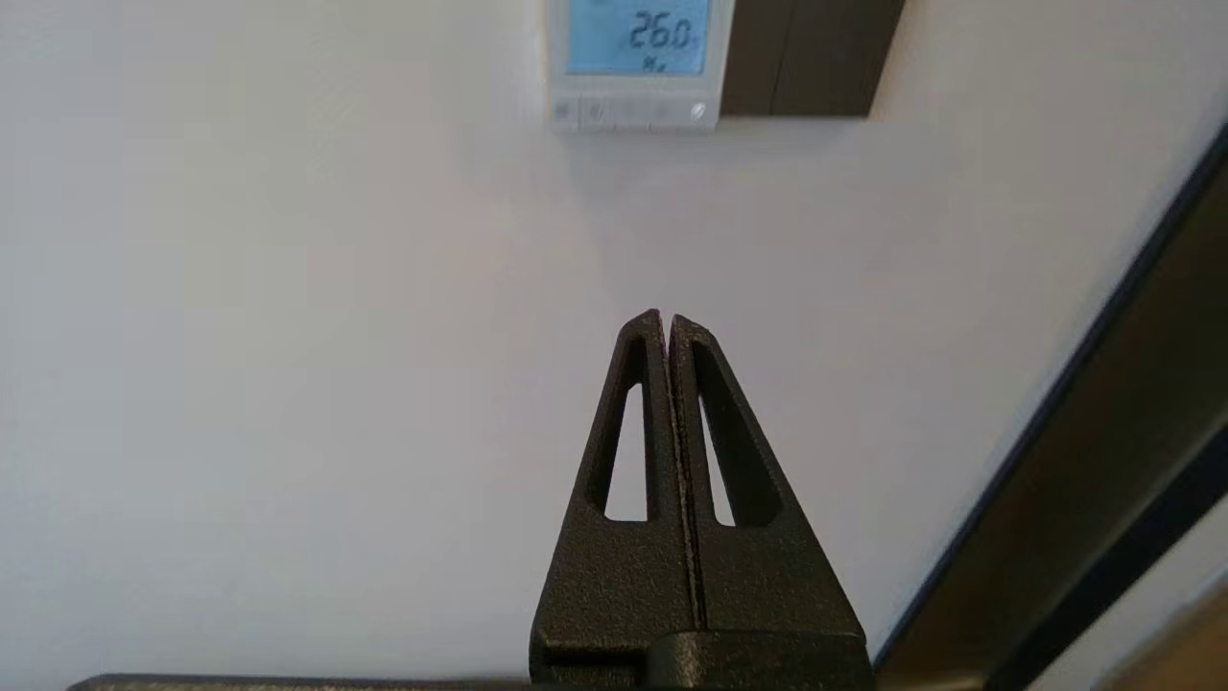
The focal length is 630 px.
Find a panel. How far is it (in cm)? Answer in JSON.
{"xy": [639, 63], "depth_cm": 27.7}
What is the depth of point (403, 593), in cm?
51.3
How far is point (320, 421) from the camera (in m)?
0.390
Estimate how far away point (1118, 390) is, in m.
0.524
